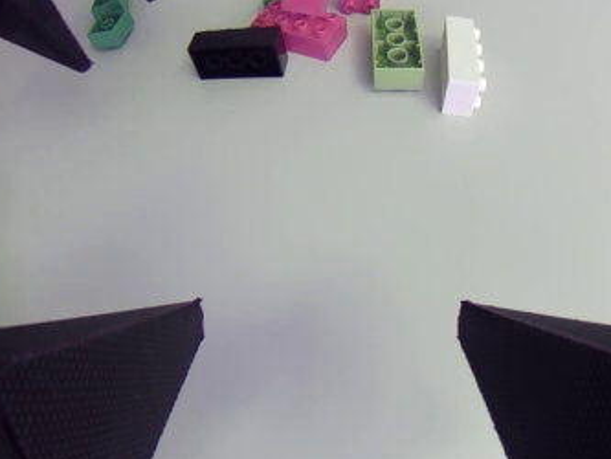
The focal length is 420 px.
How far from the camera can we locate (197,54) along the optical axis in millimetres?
262

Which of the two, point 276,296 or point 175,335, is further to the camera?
point 276,296

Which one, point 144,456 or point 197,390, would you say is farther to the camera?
point 197,390

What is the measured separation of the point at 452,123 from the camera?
238 millimetres

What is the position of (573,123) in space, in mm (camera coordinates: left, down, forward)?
(-174, -67, 226)

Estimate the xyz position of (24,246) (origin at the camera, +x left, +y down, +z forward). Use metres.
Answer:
(0.200, 0.015, 0.249)

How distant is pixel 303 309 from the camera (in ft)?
0.678

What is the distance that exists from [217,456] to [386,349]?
0.099 metres

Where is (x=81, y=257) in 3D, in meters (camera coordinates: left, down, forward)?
(0.142, 0.020, 0.239)

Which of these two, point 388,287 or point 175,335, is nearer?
point 175,335

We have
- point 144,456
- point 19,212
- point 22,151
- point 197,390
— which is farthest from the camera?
point 22,151

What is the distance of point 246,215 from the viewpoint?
233 mm

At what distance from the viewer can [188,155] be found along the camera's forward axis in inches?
10.12

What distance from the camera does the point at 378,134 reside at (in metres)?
0.242

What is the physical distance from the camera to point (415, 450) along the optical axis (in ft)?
0.560

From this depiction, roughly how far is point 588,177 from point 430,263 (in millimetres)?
117

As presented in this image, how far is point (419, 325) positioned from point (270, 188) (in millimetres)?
112

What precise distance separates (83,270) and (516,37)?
0.343 m

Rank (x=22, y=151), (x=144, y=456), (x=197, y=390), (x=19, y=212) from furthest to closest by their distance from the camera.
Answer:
(x=22, y=151), (x=19, y=212), (x=197, y=390), (x=144, y=456)

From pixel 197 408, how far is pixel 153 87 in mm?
227

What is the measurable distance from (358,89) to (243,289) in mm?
145

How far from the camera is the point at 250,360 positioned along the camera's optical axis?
20.0 centimetres

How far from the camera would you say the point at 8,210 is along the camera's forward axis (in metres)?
0.266
